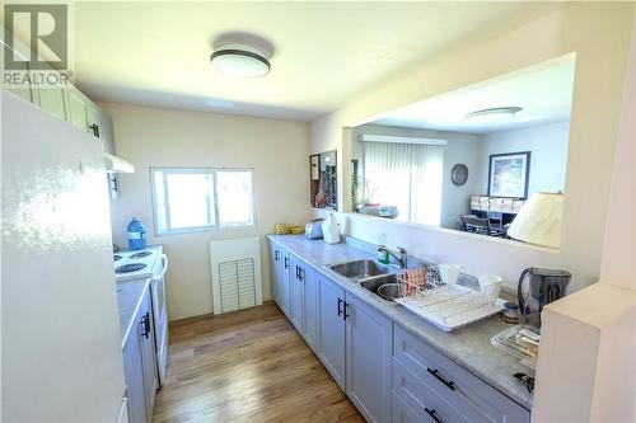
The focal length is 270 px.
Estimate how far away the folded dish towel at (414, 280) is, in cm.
158.1
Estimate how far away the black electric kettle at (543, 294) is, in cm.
117.8
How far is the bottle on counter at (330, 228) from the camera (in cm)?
285.7
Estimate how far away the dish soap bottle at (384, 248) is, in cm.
215.8
